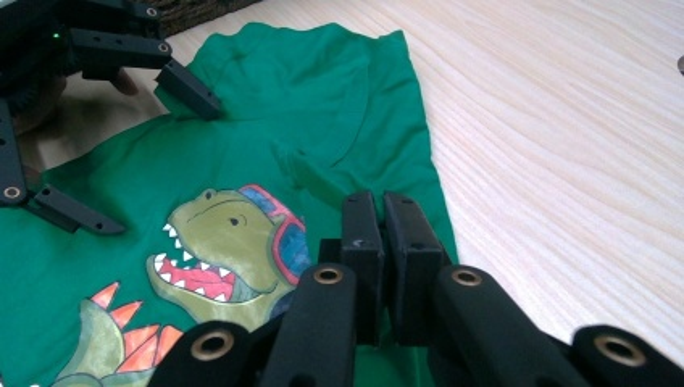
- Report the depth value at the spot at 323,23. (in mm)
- 301 mm
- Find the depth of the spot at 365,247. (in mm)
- 77 mm
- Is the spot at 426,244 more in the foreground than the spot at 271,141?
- Yep
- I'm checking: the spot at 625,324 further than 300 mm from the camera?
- Nope
